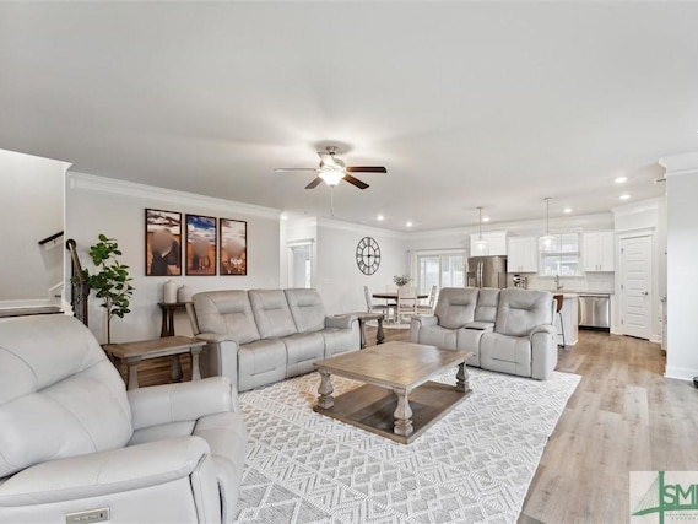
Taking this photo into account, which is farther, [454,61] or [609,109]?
[609,109]

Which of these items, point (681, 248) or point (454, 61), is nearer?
point (454, 61)

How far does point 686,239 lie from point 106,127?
20.2ft

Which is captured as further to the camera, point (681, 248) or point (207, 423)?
point (681, 248)

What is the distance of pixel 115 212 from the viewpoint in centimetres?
507

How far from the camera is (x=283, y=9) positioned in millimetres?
1730

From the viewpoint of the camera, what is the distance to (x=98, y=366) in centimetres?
180

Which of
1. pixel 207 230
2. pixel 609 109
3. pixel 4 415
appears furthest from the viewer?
pixel 207 230

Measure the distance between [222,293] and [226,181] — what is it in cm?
172

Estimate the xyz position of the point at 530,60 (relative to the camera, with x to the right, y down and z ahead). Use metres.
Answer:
(1.13, -1.24, 2.06)

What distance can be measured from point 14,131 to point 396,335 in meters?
5.85

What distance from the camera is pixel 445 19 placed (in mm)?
1749

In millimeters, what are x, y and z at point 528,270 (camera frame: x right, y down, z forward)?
(4388, 214, 8154)

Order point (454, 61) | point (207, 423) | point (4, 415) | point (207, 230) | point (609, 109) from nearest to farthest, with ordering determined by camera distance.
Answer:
1. point (4, 415)
2. point (207, 423)
3. point (454, 61)
4. point (609, 109)
5. point (207, 230)

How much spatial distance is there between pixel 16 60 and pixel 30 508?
253cm

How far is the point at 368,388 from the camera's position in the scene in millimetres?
3554

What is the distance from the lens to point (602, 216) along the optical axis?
7.22 m

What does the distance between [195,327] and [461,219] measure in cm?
630

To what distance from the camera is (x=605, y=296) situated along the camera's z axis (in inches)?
272

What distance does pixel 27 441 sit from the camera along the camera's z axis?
3.98ft

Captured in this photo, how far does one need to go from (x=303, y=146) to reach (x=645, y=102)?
2937mm

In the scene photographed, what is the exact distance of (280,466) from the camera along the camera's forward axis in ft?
7.29

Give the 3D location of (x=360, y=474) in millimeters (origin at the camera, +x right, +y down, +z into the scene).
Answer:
(73, 1323, 2123)
